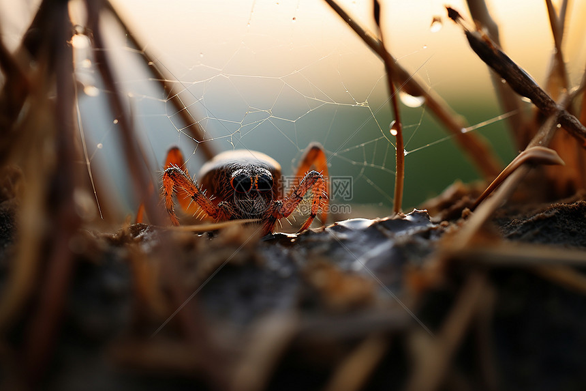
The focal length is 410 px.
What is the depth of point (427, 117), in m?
0.046
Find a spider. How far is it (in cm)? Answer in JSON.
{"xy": [246, 186], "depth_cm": 4.5}
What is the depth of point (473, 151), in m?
0.048
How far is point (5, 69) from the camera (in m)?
0.029
